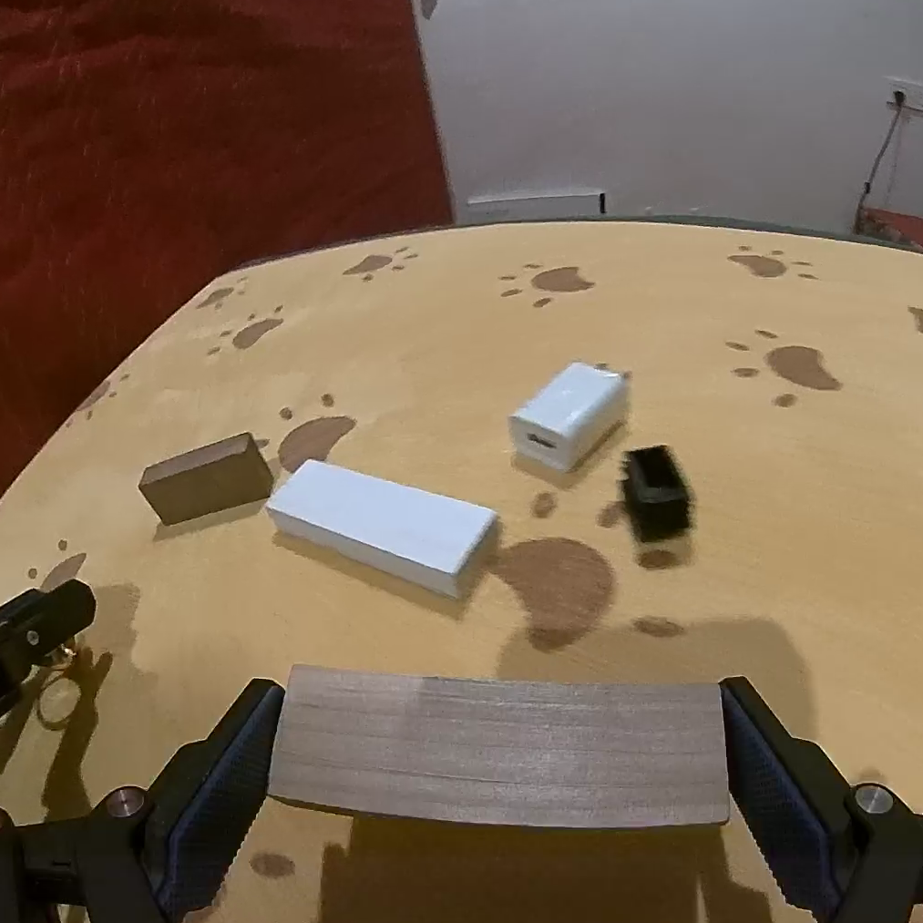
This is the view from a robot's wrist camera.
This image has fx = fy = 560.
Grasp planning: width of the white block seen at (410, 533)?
1.2 in.
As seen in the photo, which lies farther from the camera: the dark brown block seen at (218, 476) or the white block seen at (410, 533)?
The dark brown block.
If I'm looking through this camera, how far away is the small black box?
6.8 in.
